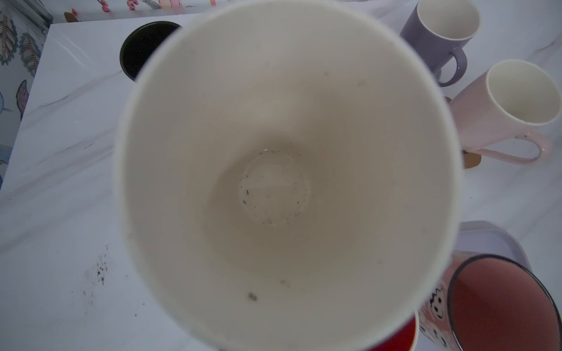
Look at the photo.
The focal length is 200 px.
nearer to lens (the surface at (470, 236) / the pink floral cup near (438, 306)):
The pink floral cup near (438, 306).
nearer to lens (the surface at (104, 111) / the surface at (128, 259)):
The surface at (128, 259).
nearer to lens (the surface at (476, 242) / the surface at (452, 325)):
The surface at (452, 325).
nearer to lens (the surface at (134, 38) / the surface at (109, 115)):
The surface at (134, 38).
